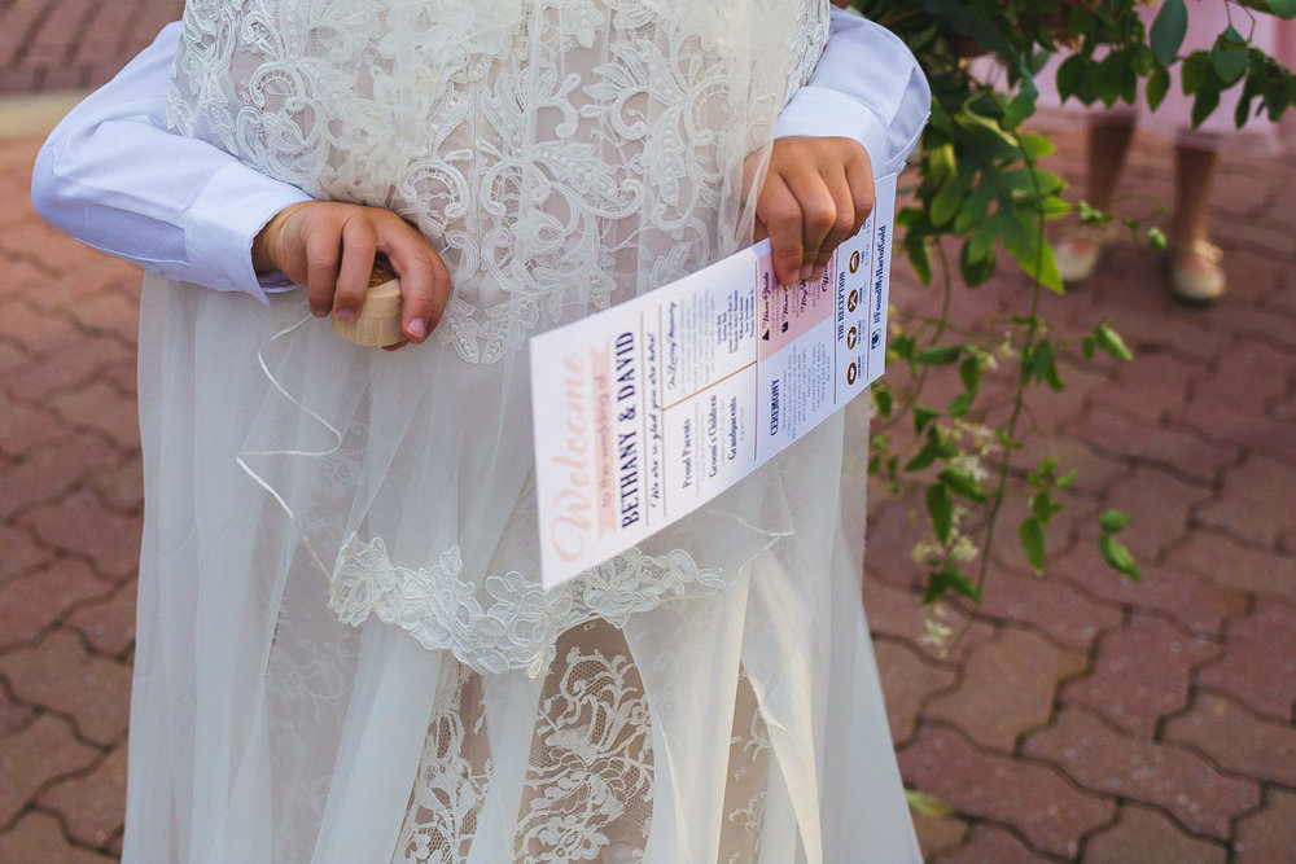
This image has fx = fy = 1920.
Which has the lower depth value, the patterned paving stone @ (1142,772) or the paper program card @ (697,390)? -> paper program card
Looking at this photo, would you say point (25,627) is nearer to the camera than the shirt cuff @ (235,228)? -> No
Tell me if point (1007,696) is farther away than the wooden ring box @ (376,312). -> Yes
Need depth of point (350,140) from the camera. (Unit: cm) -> 85.5
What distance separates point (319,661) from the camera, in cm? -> 98.8
